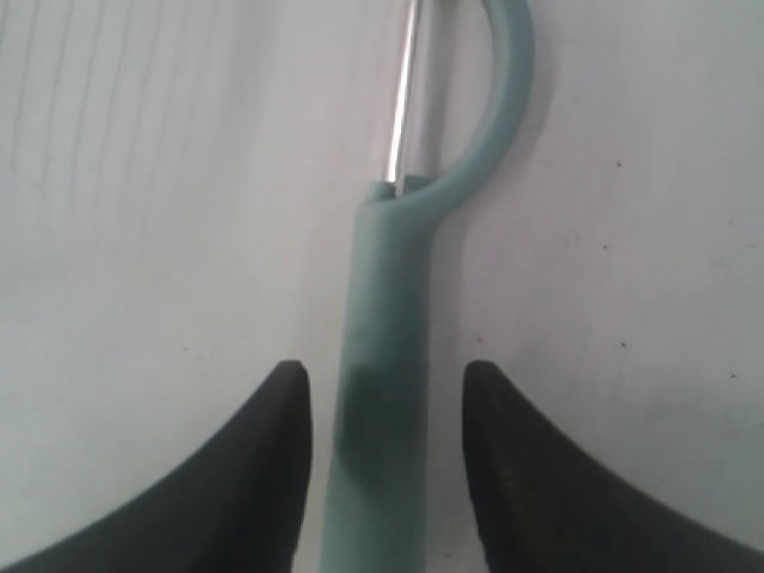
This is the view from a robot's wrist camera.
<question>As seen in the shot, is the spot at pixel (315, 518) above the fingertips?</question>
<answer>No.</answer>
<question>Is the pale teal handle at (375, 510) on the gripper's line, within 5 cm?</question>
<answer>Yes.</answer>
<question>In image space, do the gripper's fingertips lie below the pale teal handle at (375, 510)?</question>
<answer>No.</answer>
